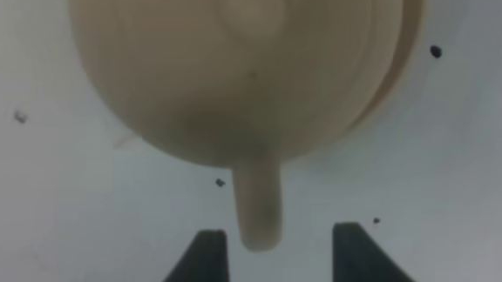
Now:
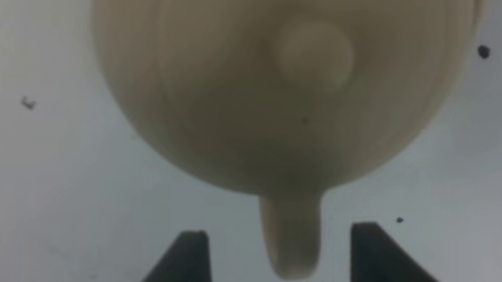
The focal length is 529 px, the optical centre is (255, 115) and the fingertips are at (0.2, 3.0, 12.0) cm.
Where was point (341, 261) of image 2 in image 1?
[326, 266]
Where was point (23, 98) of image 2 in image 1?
[16, 112]
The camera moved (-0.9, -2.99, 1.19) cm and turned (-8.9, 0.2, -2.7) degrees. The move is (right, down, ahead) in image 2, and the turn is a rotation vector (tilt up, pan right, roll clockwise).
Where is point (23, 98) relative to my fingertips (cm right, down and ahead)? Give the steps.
In image 1: (16, 112)
Lens distortion: small
With the camera's turn undone = (16, 112) rotated by (8.9, -0.2, 2.7) degrees = (13, 17)
Shift in y = 17 - 98 = -81 px
Pixels from centre = 17 - 115 = -98 px
Depth = (focal length * move down - pixels from centre * move ahead) / shift = (529 * (-2.99) - (-98) * 1.19) / (-81) = (-1581.71 - (-116.62)) / (-81) = -1465.09 / (-81) = 18.1 cm
Right of the camera = (x - centre x) * depth / focal length = (23 - 255) * 18.1 / 529 = -7.9 cm
Down from the camera = (y - centre y) * depth / focal length = (98 - 115) * 18.1 / 529 = -0.6 cm
From the fingertips = (right, down, depth) - fingertips = (-7.9, -0.6, 18.1) - (0.2, 3.0, 12.0) = (-8.1, -3.6, 6.1) cm
Would closing now pinch that exact spot? no
